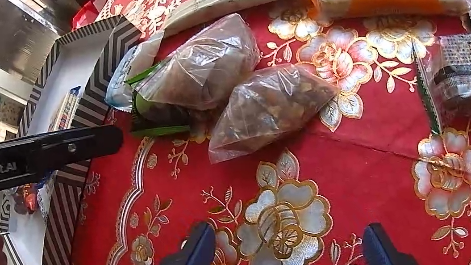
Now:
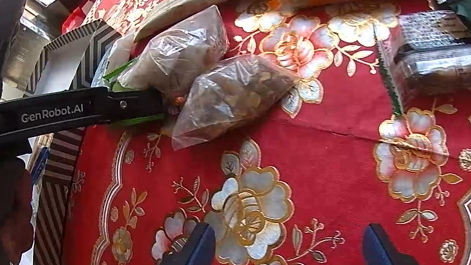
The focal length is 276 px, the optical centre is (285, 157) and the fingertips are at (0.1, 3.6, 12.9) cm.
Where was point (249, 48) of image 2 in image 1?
[285, 56]
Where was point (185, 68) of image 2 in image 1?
[220, 78]
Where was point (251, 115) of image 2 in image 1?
[294, 126]
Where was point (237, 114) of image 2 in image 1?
[281, 126]
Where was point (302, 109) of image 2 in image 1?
[341, 123]
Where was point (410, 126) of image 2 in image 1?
[447, 145]
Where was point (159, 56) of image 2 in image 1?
[191, 66]
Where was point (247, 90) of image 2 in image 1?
[290, 101]
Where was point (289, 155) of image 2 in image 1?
[328, 169]
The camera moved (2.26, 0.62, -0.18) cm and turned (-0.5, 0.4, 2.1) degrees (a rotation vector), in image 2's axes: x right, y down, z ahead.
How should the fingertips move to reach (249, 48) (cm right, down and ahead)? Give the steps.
Same point in image 1: (285, 56)
Lens distortion: too large to triangulate
Depth: about 19.2 cm
Right of the camera: about -2.6 cm
Down from the camera: about -8.1 cm
Offset = (right, down, depth) - fingertips = (-2.6, -8.1, 19.2) - (0.1, 3.6, 12.9) = (-2.7, -11.7, 6.3) cm
If I closed now, would that point be between the fingertips? no
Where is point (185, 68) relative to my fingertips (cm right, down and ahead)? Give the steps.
Same point in image 1: (220, 78)
Lens distortion: too large to triangulate
Depth: about 16.2 cm
Right of the camera: about -6.4 cm
Down from the camera: about -5.7 cm
Offset = (right, down, depth) - fingertips = (-6.4, -5.7, 16.2) - (0.1, 3.6, 12.9) = (-6.5, -9.3, 3.3) cm
If I closed now, would that point be between the fingertips? no
